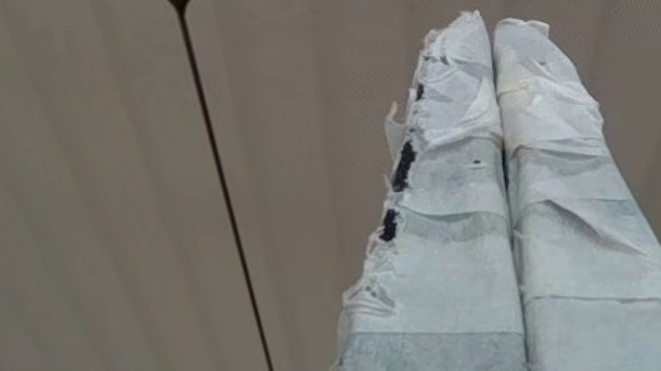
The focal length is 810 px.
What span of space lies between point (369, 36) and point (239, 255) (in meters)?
0.209

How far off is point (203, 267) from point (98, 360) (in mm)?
170

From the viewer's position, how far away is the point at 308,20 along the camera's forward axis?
1.301ft

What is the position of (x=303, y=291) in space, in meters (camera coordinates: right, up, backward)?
(-0.016, -0.071, -0.575)

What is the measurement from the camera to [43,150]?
0.497 metres

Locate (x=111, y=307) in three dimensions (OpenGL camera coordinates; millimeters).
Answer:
(-154, -85, -620)

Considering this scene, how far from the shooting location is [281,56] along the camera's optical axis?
41.6 cm

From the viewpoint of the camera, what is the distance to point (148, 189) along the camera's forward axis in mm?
511

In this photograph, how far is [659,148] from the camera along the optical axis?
43.3 centimetres

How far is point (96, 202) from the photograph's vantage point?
1.735 feet

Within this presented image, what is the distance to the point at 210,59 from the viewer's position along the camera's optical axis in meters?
0.424

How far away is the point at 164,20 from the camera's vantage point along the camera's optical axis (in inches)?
16.10

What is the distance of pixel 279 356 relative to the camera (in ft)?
2.127

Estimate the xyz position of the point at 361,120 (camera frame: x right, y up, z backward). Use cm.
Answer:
(1.8, 3.6, -44.3)

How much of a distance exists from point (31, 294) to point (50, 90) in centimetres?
21.4

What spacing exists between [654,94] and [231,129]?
22.8 cm

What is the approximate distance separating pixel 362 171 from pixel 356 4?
4.71 inches
